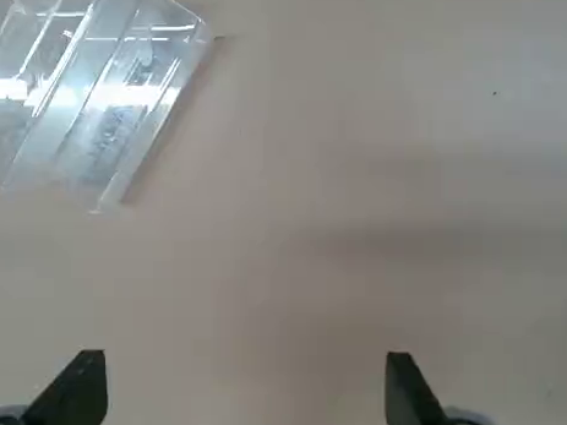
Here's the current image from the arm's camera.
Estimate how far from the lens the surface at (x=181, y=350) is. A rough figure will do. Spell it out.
Sixty-one centimetres.

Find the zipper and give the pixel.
Not in view.

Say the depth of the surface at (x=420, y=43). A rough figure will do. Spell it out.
Fifty-five centimetres.

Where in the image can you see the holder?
(x=76, y=107)

